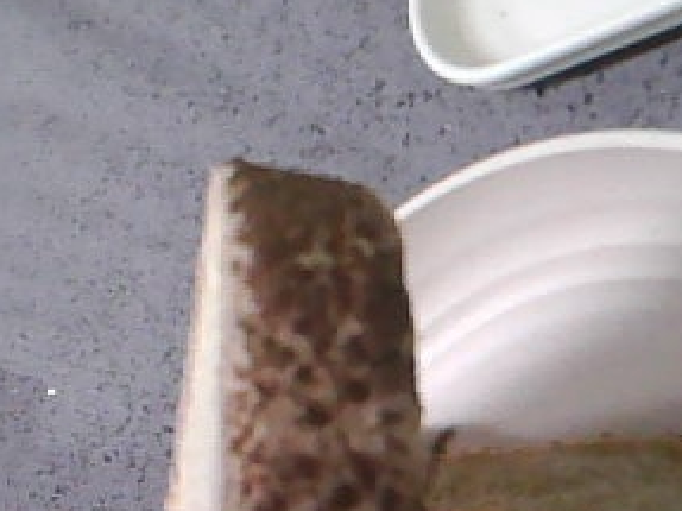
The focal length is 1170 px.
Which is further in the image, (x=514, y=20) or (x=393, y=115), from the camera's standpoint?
(x=393, y=115)

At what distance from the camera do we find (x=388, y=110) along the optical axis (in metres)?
0.280

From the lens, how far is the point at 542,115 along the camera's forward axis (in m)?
0.239

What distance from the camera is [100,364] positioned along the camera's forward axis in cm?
35.5

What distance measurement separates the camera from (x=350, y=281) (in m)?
0.100

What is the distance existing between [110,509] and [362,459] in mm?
246

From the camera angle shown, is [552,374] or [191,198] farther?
[191,198]

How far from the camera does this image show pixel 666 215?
0.189 meters

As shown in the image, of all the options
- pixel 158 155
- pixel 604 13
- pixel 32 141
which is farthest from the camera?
pixel 32 141

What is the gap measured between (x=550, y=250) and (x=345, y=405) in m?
0.125

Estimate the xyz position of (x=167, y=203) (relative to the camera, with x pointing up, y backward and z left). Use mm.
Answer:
(16, -353, 52)

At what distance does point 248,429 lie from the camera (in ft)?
0.301

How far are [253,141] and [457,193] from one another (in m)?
0.119

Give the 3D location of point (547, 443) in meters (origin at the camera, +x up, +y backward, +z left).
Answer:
(-0.033, -0.208, -0.037)

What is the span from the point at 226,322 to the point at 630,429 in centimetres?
11.5

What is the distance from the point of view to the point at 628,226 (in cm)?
19.7

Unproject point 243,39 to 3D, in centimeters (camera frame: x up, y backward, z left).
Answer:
(6.3, -34.7, 2.9)

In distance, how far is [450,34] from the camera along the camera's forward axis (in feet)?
0.842

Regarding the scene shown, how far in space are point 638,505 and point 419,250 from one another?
76 mm

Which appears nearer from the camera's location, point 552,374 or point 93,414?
point 552,374

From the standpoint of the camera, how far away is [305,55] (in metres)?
0.318

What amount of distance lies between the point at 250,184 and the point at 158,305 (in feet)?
0.775

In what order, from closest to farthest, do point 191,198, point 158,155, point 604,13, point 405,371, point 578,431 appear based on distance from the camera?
1. point 405,371
2. point 578,431
3. point 604,13
4. point 191,198
5. point 158,155
